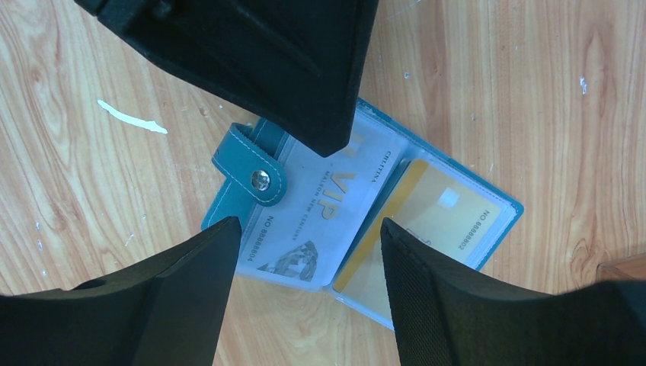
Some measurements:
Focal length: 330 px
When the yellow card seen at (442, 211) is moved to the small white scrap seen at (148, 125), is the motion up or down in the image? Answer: up
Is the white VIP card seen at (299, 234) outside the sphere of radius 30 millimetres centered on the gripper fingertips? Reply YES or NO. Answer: NO.
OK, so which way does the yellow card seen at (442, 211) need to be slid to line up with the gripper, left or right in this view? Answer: left
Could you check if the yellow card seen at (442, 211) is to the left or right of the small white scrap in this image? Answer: right
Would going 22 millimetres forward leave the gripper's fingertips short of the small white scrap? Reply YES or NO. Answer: YES.
